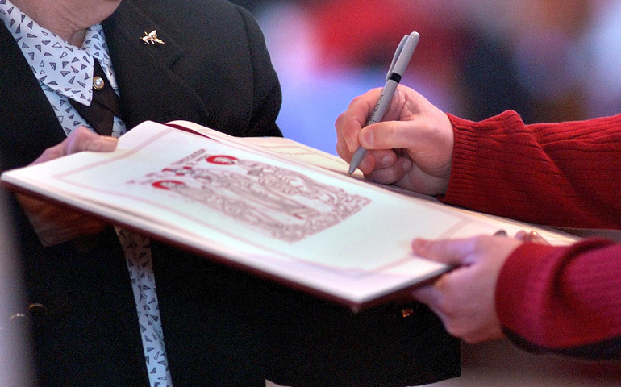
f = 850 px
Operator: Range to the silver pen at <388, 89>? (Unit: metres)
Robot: 0.744
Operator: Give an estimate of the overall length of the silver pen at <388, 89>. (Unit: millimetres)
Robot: 136
